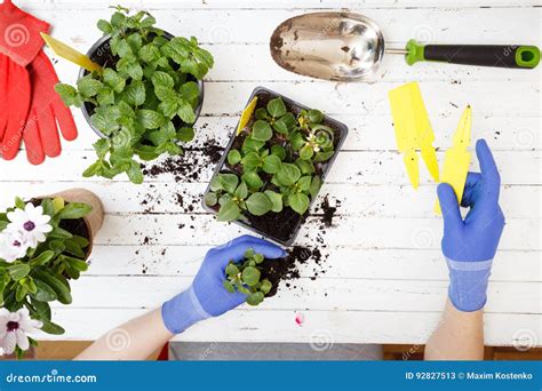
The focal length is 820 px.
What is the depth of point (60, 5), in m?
1.08
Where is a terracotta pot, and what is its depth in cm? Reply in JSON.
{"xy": [94, 214], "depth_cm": 107.6}
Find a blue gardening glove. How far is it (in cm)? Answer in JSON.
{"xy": [472, 231], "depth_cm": 104.2}
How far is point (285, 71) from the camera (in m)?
1.09
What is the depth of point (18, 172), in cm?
111.2
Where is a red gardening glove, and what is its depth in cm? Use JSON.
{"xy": [46, 113], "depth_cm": 109.0}
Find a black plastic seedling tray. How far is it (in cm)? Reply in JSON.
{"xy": [286, 217], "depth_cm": 107.9}
